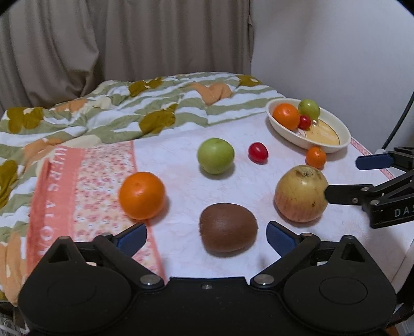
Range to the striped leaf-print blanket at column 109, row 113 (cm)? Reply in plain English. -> The camera is separated from the striped leaf-print blanket at column 109, row 113 by 73.7 cm.
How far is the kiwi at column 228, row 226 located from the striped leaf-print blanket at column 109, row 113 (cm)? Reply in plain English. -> Between the kiwi at column 228, row 226 and the striped leaf-print blanket at column 109, row 113, the distance is 79.0 cm.
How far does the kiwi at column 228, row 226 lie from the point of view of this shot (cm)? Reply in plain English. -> The kiwi at column 228, row 226 lies at roughly 18.4 cm from the camera.
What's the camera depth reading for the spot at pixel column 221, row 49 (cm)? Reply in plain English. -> The camera sees the spot at pixel column 221, row 49 at a depth of 126.7 cm.
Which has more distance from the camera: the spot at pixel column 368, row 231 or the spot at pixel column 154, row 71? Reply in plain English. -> Between the spot at pixel column 154, row 71 and the spot at pixel column 368, row 231, the one lying at greater depth is the spot at pixel column 154, row 71.
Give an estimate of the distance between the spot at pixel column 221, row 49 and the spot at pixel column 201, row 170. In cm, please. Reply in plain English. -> From the spot at pixel column 221, row 49 to the spot at pixel column 201, row 170 it is 141.7 cm.
